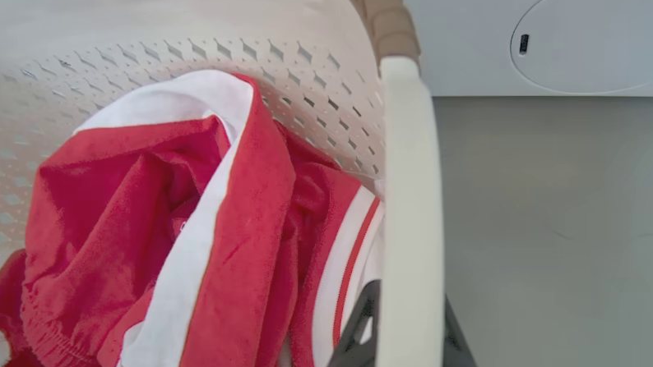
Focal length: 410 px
Distance between the surface at (335,297) and the surface at (286,63) please
[cm]
9.5 centimeters.

How far is the surface at (193,94) from where the picture was taken (cm)?
18.1 centimeters.

How far off is the surface at (248,337) from whoever took this picture (cm)?
15.6 centimeters.

